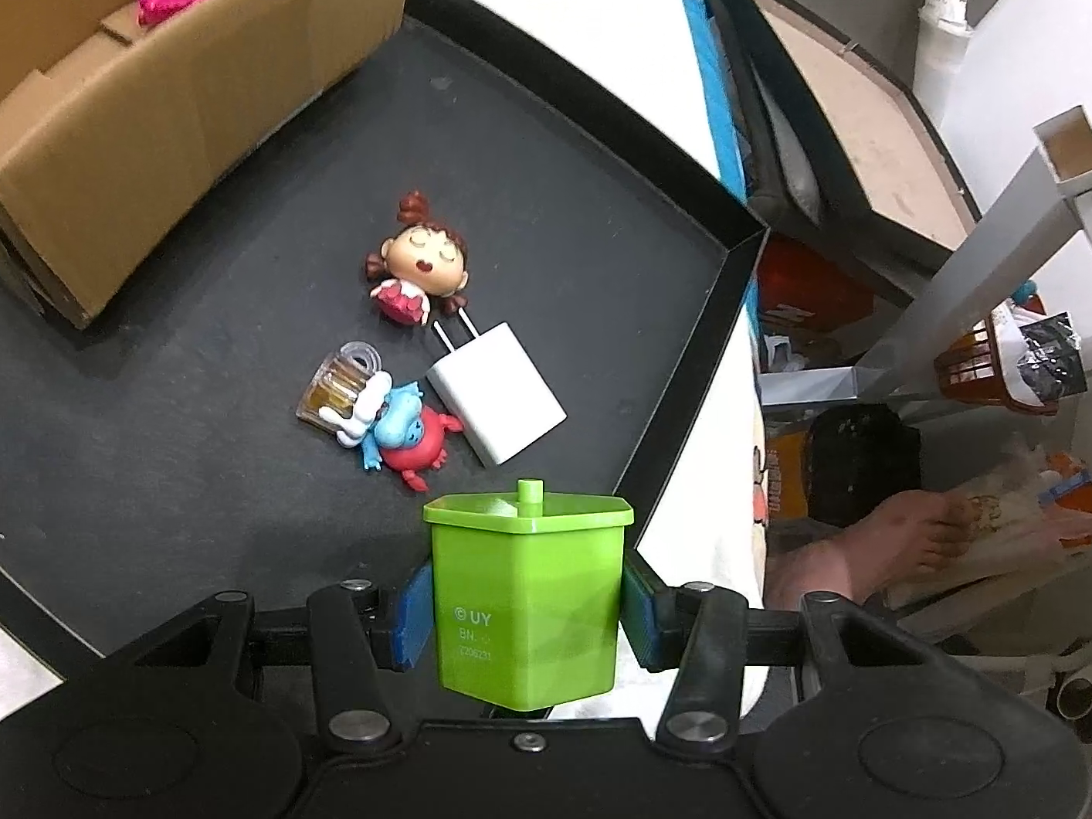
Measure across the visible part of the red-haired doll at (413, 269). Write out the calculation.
Actual span ≈ 4.1 cm
Opposite edges: (376, 303), (455, 232)
Span in the image = √((455 − 376)² + (303 − 232)²) = 106 px
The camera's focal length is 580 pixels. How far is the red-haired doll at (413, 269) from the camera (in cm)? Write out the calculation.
Depth = focal length × actual span ÷ span in the image = 580 × 4.1 ÷ 106 = 22.4 cm
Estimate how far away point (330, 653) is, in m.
0.073
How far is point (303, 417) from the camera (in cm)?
20.2
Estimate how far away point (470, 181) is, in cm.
25.7
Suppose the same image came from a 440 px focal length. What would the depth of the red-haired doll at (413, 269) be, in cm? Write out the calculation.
Depth = focal length × actual span ÷ span in the image = 440 × 4.1 ÷ 106 = 17.0 cm
